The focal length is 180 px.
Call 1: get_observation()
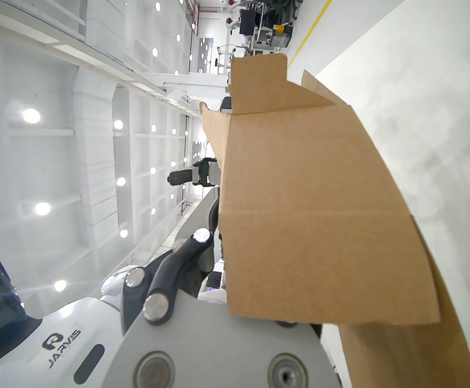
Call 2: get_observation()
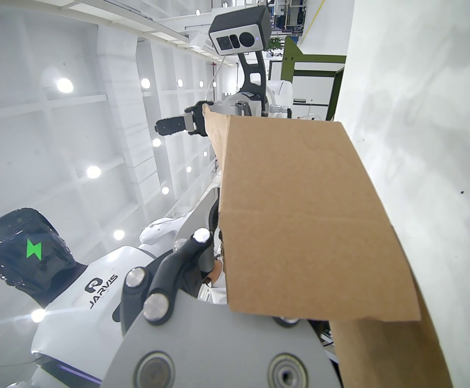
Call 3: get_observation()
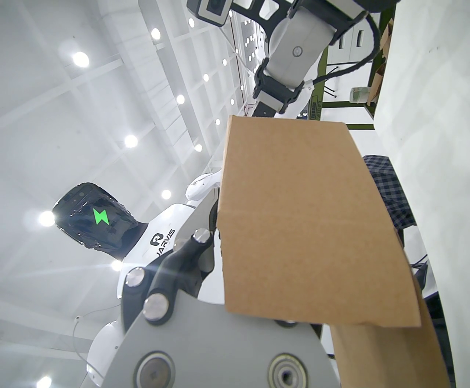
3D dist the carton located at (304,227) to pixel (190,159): 17.5 ft
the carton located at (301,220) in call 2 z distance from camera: 0.2 ft
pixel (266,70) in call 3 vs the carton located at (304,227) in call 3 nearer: the carton located at (304,227) in call 3
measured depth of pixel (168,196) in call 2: 17.8 ft
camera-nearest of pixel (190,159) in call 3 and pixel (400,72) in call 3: pixel (400,72) in call 3
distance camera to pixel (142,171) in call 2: 14.8 ft
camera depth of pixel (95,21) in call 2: 9.9 ft
